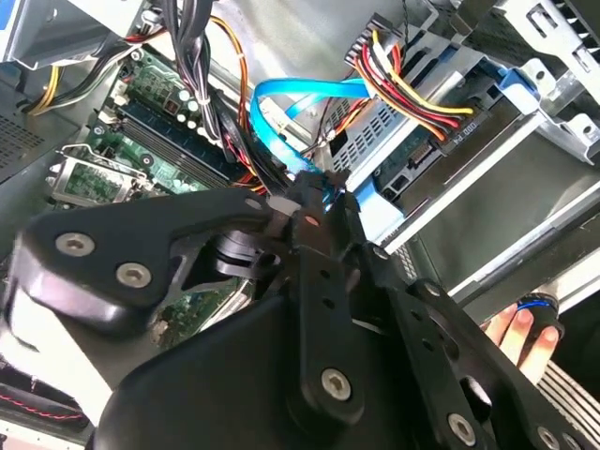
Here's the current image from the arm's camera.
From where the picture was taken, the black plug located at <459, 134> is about 15 cm away.
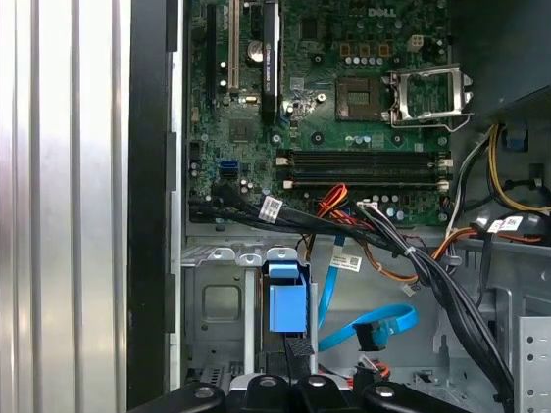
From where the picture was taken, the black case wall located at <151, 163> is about 20 cm away.
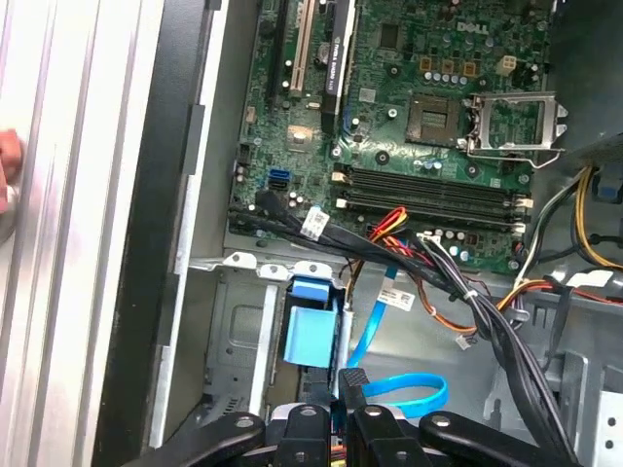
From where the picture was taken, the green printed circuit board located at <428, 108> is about 32 cm away.
